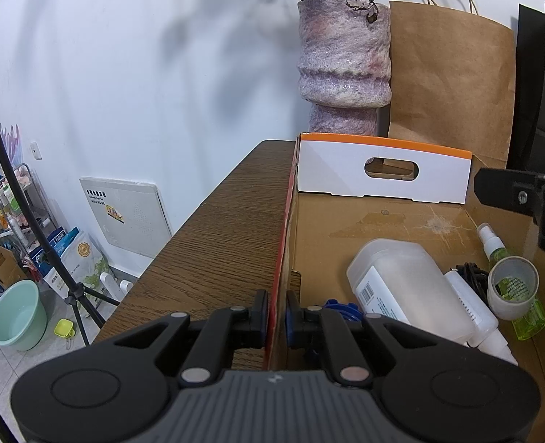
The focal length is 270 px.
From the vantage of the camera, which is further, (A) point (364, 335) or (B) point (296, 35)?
(B) point (296, 35)

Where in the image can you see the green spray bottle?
(533, 323)

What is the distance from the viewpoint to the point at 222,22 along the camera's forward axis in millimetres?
403

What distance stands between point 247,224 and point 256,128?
29.5 cm

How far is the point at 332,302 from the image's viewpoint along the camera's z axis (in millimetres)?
192

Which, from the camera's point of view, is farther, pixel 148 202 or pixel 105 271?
pixel 105 271

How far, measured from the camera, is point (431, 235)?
25.6 centimetres

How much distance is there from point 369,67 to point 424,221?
19.7 cm

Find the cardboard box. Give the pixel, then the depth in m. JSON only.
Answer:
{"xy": [387, 219], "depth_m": 0.280}

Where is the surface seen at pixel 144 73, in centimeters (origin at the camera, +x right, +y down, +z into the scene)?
(-29.7, -34.4, 51.3)

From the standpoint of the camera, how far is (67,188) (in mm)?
918

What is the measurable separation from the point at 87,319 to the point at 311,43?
4.481 ft

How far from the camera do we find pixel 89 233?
1.048 m

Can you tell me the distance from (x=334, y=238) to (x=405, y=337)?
19.1 cm

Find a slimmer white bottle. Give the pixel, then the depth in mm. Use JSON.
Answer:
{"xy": [474, 314], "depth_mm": 148}

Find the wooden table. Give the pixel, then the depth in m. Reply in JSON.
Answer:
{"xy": [220, 241], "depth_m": 0.273}

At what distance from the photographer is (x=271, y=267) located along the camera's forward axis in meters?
0.240

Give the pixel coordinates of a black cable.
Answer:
(471, 274)

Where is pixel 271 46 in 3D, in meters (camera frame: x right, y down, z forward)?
(-0.003, -0.309, 0.410)

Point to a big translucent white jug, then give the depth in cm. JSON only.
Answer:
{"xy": [405, 277], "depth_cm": 16.3}

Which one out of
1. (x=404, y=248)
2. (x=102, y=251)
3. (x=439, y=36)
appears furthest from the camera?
(x=102, y=251)

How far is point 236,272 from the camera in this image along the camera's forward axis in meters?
0.238

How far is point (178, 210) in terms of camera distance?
73.9cm
